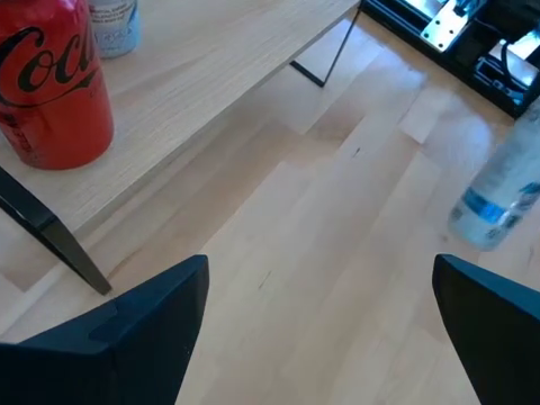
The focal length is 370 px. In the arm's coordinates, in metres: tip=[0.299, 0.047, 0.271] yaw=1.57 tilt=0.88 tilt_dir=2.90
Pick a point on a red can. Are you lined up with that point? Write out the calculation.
Red can: pixel (16, 45)
Going straight down, the gripper lands at: (215, 361)
Gap right in the image ≈ -0.119 m
Gap up in the image ≈ 0.097 m
Image right, in the arm's axes = (cos(yaw), sin(yaw)) = (cos(1.57), sin(1.57)) = (0.001, 1.000)
Image up, in the arm's axes = (-sin(yaw), cos(yaw)) = (-1.000, 0.001)
Move = gap right · image right + gap up · image up = -0.119 · (0.001, 1.000) + 0.097 · (-1.000, 0.001) = (-0.097, -0.119) m
New position = tip + move = (0.299, 0.047) + (-0.097, -0.119) = (0.202, -0.072) m
Distance to move = √((-0.097)² + (-0.119)²) = 0.154 m
Lined up (within 0.02 m)? 0.154 ≥ 0.02, so no
